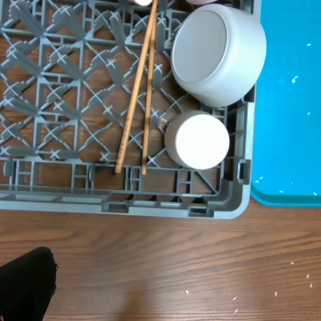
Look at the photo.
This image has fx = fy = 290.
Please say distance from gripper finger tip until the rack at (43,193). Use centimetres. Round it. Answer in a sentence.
The gap between the jaw tips and the rack at (43,193) is about 31 centimetres.
